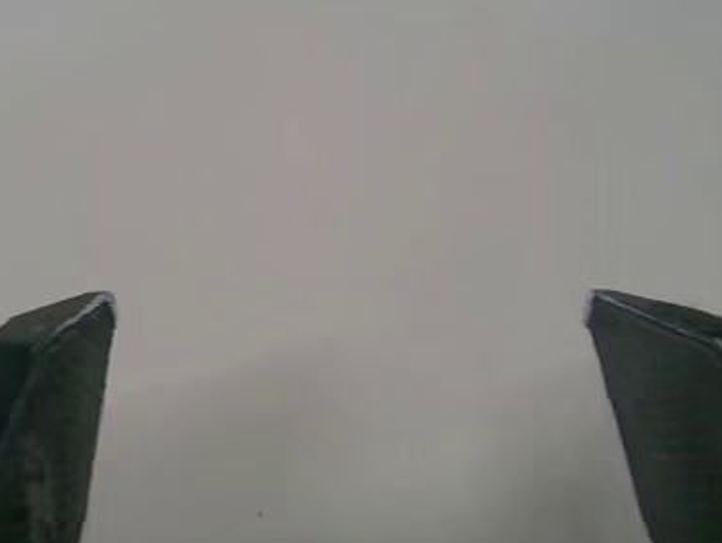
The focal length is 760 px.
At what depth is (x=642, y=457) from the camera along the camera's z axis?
0.289 feet

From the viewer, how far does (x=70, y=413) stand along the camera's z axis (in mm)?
77

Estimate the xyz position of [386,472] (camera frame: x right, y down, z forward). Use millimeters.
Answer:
(3, 30, 115)

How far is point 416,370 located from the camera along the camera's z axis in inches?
4.96

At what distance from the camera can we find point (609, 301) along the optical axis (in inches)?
3.84

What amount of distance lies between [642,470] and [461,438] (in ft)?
0.110

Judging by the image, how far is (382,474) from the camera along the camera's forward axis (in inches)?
4.54

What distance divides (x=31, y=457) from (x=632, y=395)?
6.4 centimetres

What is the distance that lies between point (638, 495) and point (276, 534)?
0.048 m

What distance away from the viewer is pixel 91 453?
3.26 inches

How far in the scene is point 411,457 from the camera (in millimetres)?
117

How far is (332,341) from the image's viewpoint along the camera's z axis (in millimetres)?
131

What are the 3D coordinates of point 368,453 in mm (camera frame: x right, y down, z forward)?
(1, 27, 118)

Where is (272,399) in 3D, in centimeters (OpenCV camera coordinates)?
(-1.4, 2.0, 12.2)

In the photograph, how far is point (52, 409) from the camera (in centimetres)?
7.2
